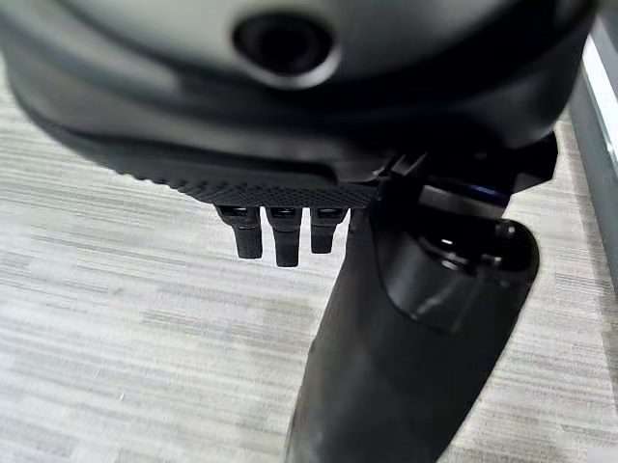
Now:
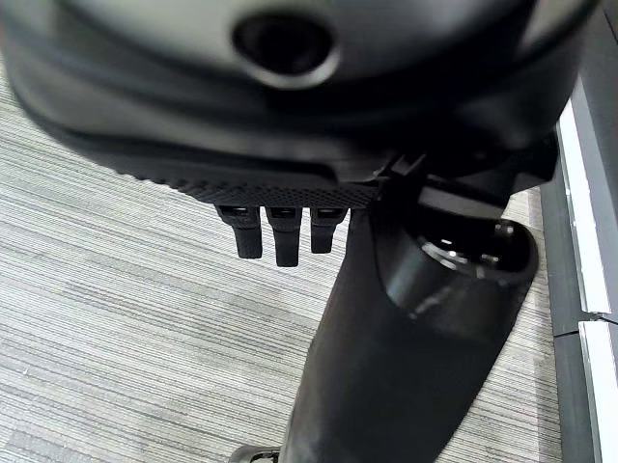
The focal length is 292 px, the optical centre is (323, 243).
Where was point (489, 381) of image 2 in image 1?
[554, 360]
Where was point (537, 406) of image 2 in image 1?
[610, 378]
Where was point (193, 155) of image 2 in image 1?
on the gripper
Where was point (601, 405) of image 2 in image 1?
out of view
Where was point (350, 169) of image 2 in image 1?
on the gripper
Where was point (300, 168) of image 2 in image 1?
on the gripper
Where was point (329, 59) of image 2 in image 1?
on the gripper
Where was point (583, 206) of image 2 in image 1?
out of view
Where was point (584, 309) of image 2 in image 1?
out of view
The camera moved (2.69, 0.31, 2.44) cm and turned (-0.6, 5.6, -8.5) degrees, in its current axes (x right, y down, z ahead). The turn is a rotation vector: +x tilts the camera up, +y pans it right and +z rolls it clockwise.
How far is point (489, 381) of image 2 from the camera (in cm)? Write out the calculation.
In image 1: (554, 360)
Lens distortion: small
With the camera's turn undone = (554, 360) rotated by (0.6, -5.6, 8.5) degrees = (492, 378)
Shift in x = 492 - 489 = 3 px, too small to triangulate
Depth ≈ 61.8 cm
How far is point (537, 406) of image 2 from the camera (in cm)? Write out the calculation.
In image 1: (610, 378)
Lens distortion: small
With the camera's turn undone = (610, 378) rotated by (0.6, -5.6, 8.5) degrees = (537, 399)
Shift in y = 399 - 406 = -7 px, too small to triangulate
Depth ≈ 60.4 cm
